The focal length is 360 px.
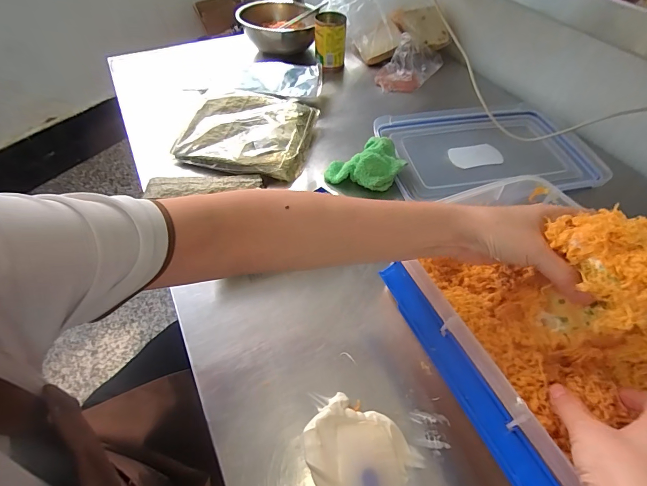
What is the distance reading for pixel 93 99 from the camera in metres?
2.27

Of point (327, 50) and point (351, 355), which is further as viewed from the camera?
point (327, 50)

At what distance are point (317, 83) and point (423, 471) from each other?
71.4 centimetres

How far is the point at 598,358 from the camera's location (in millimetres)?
306

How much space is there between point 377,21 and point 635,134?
63.4 cm

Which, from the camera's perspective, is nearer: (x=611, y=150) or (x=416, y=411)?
(x=416, y=411)

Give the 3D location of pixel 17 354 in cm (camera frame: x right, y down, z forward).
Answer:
(-19.7, 7.1, 22.9)

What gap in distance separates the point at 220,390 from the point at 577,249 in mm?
369

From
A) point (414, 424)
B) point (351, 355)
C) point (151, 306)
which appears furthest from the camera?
point (151, 306)

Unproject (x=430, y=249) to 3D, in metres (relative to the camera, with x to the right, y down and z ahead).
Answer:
(0.099, 0.006, 0.328)

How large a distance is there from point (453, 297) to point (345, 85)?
0.75 metres

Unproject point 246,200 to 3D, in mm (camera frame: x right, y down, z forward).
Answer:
(-67, -37, 311)

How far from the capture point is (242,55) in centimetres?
109.4

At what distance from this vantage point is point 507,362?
32.7cm

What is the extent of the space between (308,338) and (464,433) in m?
0.19

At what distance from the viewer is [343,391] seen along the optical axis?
0.39 m

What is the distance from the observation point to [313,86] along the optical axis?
2.516 ft

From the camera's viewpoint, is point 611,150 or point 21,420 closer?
point 21,420

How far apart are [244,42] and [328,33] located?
0.34m

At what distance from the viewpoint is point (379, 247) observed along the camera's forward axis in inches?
12.88

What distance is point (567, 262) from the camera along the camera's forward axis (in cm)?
28.9

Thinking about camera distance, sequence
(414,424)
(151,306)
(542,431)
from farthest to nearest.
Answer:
1. (151,306)
2. (414,424)
3. (542,431)

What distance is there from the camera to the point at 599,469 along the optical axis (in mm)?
212
